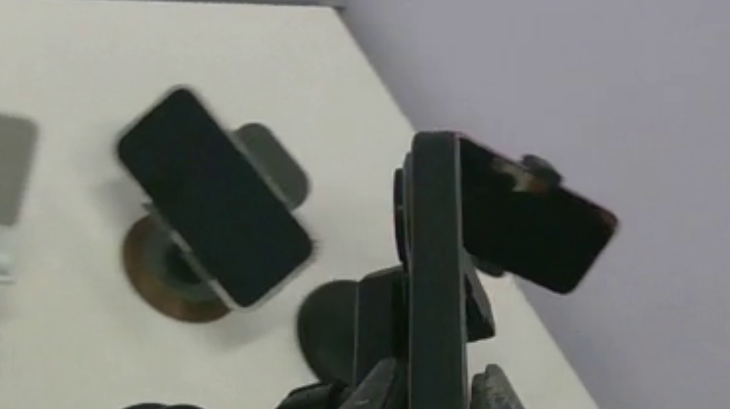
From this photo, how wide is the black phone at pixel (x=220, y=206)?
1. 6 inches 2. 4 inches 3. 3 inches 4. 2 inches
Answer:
3
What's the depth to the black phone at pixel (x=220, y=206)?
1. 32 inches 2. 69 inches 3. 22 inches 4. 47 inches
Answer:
3
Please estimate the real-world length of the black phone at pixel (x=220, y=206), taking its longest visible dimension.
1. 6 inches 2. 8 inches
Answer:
1
